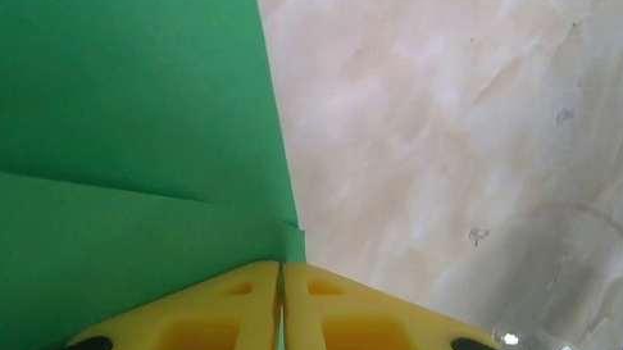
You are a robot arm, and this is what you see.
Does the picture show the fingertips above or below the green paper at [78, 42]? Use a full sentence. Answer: In the picture, the fingertips are below the green paper at [78, 42].
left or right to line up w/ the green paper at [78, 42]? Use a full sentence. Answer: With respect to the fingers, the green paper at [78, 42] is located on the left.
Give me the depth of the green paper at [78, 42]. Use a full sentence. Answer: The estimated depth of the green paper at [78, 42] from the camera is 6.1 cm.
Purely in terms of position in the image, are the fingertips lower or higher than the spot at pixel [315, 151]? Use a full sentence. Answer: The fingertips are lower in the image.
